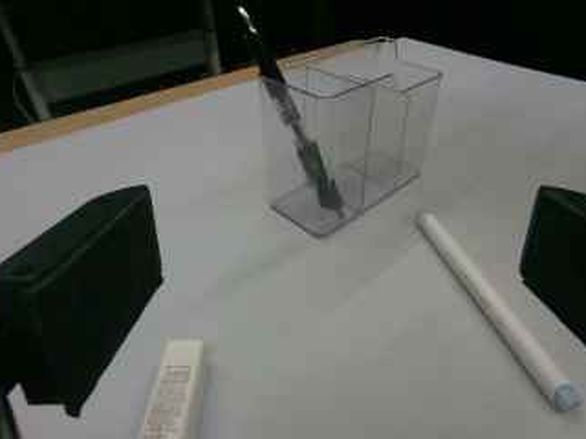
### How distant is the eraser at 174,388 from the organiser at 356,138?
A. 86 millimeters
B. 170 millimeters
B. 170 millimeters

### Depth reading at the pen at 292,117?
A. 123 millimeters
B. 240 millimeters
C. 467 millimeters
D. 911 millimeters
B. 240 millimeters

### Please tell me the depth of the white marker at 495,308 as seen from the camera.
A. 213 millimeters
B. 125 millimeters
A. 213 millimeters

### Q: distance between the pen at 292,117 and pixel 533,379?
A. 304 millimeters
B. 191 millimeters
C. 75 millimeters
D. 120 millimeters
B. 191 millimeters

